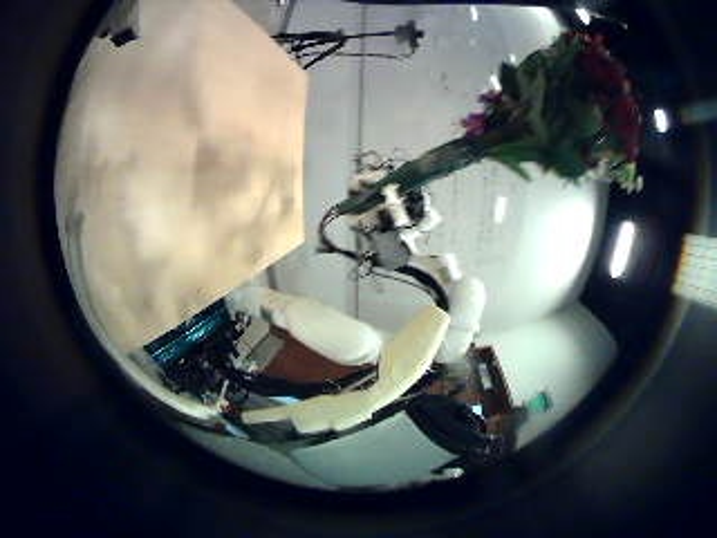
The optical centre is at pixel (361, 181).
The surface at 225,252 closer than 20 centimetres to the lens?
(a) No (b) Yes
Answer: a
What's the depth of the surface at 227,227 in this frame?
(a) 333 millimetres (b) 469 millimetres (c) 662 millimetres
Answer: a
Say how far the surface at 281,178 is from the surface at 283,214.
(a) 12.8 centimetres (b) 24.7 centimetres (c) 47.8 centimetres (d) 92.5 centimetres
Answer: a
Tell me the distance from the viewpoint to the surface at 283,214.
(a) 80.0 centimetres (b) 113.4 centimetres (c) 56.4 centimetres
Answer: c
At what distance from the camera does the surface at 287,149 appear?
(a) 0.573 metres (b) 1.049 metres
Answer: a
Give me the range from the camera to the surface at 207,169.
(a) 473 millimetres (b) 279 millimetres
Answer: b
